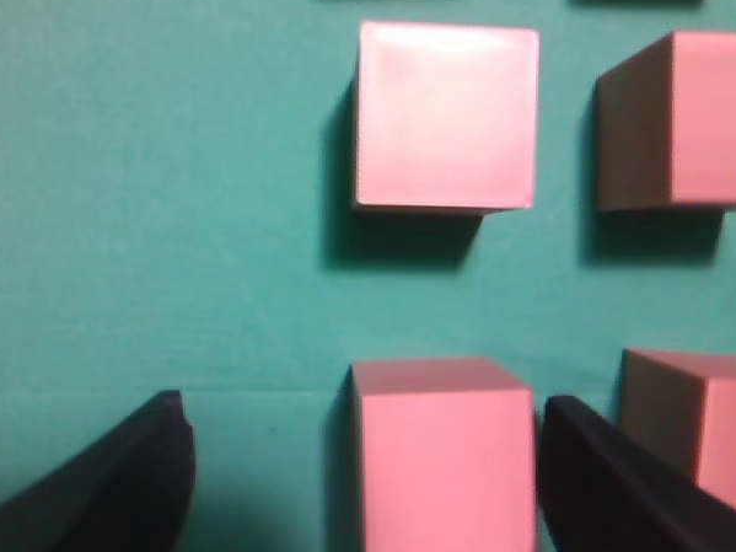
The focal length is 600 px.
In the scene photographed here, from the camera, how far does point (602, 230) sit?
134 mm

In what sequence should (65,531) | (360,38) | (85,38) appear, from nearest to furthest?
(65,531)
(360,38)
(85,38)

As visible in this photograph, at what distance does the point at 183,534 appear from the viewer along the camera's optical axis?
13.2 cm

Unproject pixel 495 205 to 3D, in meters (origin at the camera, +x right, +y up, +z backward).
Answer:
(0.022, 0.012, -0.103)

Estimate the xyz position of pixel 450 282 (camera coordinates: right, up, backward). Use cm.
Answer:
(1.8, -0.1, -13.2)

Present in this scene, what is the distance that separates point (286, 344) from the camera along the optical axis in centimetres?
13.0

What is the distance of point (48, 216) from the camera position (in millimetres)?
126

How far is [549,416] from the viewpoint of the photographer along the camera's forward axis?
0.369ft

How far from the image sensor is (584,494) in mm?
99

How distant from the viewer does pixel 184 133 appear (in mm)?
127

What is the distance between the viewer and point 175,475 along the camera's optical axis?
11.0 cm

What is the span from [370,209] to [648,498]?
0.218 ft

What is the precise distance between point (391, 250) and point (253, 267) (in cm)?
3.0

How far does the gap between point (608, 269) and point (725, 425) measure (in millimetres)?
40

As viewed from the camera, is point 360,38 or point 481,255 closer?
point 360,38

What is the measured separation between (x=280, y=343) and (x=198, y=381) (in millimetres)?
19

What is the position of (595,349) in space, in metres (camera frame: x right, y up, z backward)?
(0.050, -0.016, -0.134)

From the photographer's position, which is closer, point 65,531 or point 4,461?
point 65,531

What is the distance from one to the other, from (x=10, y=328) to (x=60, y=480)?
55 millimetres

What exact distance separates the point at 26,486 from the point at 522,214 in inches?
4.73

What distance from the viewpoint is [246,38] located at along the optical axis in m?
0.128

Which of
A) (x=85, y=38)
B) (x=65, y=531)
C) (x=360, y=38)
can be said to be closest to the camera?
(x=65, y=531)

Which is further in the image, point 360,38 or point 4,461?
point 4,461
